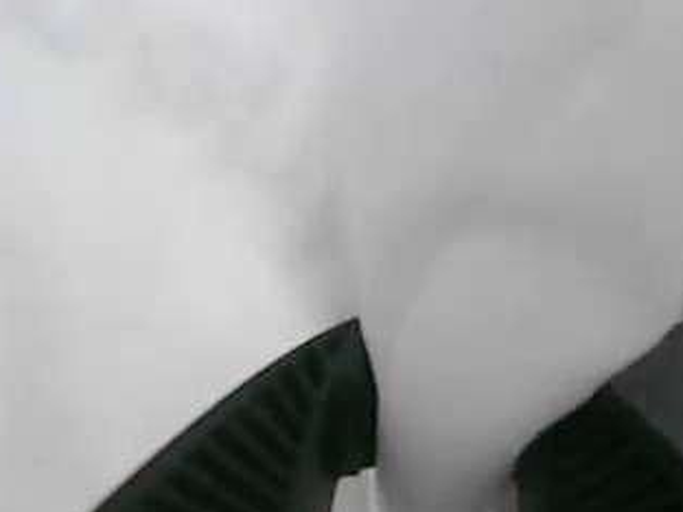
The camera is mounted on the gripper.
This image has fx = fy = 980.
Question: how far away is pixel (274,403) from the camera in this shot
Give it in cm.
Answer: 11.6

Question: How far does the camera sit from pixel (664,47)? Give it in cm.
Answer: 12.2

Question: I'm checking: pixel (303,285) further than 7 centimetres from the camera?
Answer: Yes.

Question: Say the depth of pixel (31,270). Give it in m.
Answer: 0.157

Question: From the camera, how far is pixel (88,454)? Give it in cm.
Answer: 16.7

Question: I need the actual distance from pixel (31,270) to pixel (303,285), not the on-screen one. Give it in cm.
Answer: 4.2

